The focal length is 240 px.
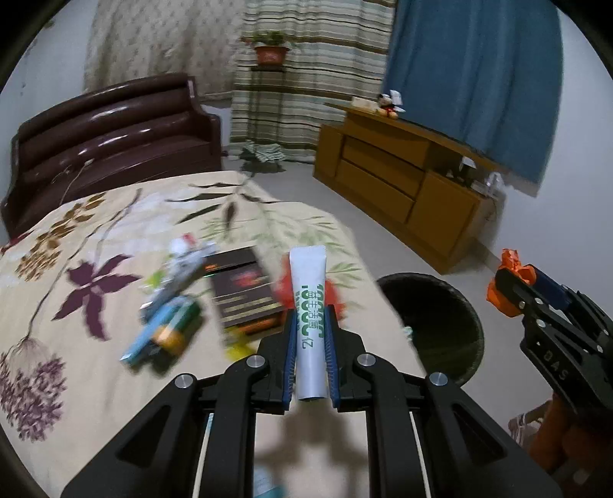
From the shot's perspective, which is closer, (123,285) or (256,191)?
(123,285)

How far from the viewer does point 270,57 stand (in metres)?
1.293

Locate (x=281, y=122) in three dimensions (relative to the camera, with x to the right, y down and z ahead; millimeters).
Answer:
(-266, -1249, 1908)

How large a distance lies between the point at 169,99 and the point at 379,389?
94.08 inches

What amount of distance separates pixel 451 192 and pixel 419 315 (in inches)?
33.58

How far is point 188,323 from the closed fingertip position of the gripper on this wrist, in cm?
10.6

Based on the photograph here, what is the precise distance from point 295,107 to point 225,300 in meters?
2.208

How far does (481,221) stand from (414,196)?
1.477 feet

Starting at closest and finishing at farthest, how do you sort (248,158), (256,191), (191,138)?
(256,191), (191,138), (248,158)

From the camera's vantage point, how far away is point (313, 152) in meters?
2.175

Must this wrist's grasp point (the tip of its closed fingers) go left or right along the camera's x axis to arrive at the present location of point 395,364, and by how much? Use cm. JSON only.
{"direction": "right", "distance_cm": 7.3}

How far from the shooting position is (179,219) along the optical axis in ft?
0.973

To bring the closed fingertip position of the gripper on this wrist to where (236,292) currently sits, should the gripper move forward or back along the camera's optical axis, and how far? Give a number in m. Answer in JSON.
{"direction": "forward", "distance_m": 0.062}

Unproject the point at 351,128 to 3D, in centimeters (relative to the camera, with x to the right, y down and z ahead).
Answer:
(27.6, -87.3, 140.0)

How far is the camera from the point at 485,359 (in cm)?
79.7

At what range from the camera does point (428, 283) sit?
43.0 centimetres

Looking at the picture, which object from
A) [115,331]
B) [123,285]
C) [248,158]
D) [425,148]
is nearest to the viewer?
[115,331]

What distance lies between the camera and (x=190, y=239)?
0.238 meters

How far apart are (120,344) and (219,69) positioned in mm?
2492

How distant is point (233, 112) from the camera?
6.305 ft

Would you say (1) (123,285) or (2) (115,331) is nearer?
(2) (115,331)

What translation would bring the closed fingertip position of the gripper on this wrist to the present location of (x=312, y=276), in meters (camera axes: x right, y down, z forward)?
(0.001, -0.024, 0.003)

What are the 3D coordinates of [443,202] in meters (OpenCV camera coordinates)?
(0.695, -0.290, 1.067)

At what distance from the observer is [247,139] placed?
1.940m

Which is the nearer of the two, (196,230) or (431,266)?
(196,230)

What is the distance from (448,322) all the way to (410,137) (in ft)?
3.470

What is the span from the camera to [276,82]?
5.256 ft
